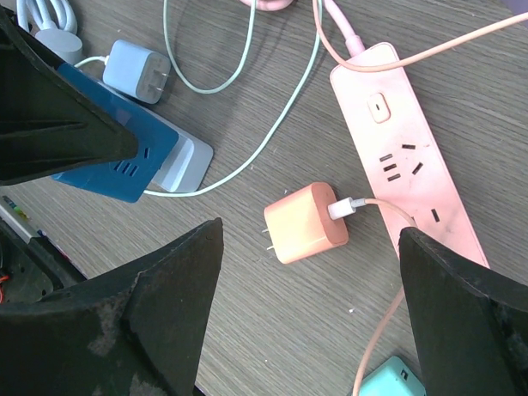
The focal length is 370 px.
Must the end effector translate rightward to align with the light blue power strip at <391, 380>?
yes
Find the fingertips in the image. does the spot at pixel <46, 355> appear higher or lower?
The spot at pixel <46, 355> is lower in the image.
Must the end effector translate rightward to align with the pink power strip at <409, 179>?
yes
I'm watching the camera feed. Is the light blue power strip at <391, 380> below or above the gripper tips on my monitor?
The light blue power strip at <391, 380> appears below the gripper tips in the photo.
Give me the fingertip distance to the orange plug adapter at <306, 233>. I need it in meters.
It's 0.082 m.
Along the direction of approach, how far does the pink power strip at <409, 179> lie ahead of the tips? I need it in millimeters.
About 59 mm.
